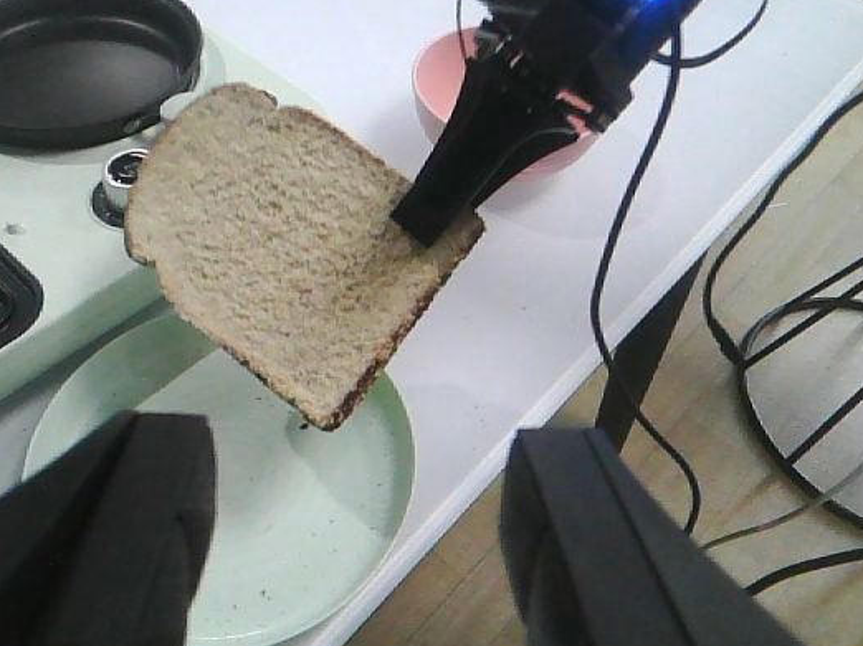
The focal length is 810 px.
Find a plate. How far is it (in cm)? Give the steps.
Position in the image: (309, 499)
Opposite edges: (124, 334), (355, 591)
Size in the image = sqrt((355 - 124)^2 + (591 - 334)^2) = 346 px
Actual size ≈ 17.9 cm
Depth = focal length * actual size / size in the image = 810 * 17.9 / 346 = 41.9 cm
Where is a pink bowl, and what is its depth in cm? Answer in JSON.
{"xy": [438, 66], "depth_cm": 56.1}
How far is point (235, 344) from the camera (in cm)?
31.5
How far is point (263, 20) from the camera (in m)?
0.673
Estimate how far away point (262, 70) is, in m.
0.533
